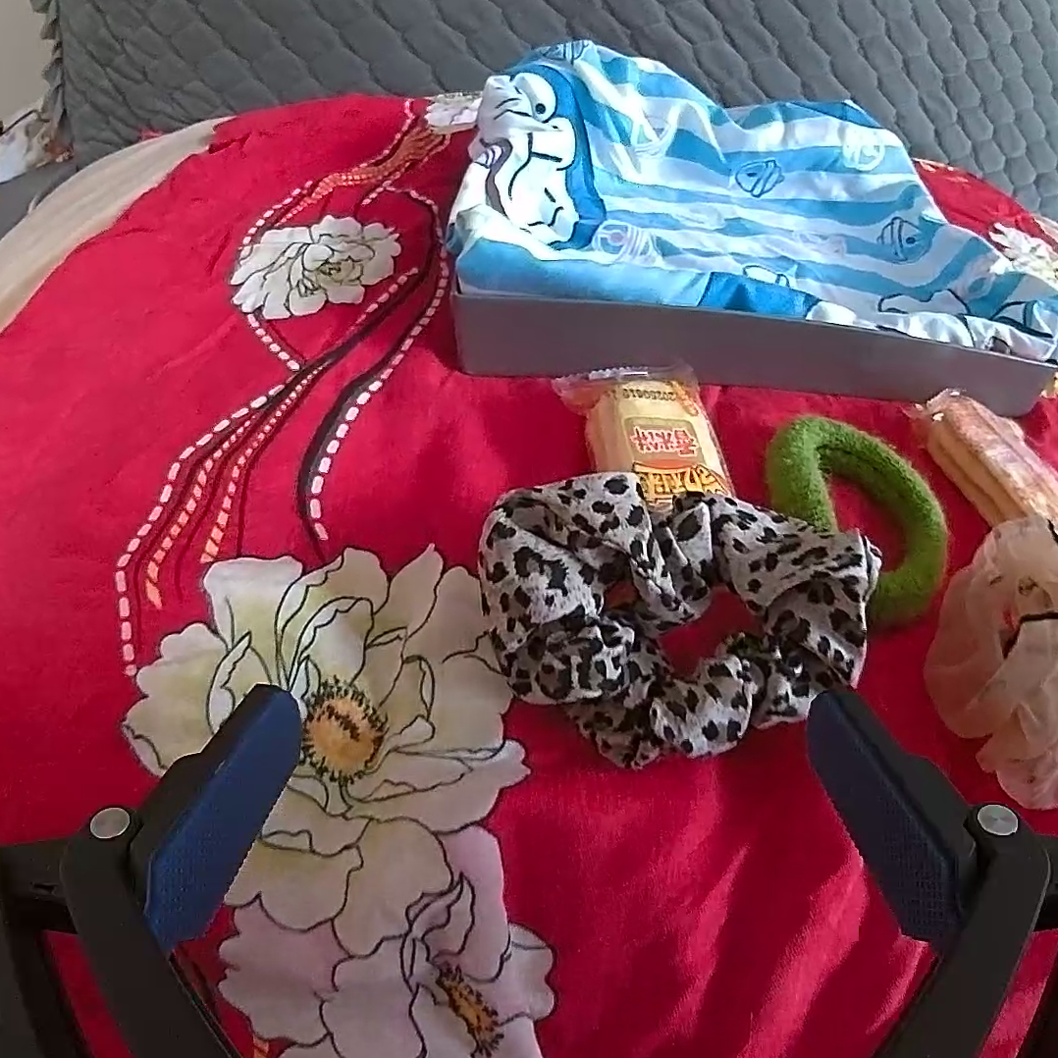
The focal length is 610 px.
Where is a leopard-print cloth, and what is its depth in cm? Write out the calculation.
Location: (559, 548)
Opposite edges: (635, 766), (695, 494)
Size in the image = √((695 - 635)² + (766 - 494)²) = 279 px
Physical size ≈ 7.3 cm
Depth = focal length · physical size / size in the image = 610 · 7.3 / 279 = 16.0 cm
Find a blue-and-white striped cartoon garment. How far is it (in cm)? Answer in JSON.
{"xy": [608, 181], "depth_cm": 31.9}
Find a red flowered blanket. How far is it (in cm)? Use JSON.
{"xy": [222, 464], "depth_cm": 18.8}
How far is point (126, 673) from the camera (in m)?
0.141
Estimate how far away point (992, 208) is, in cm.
44.8
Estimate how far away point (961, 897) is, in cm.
5.3
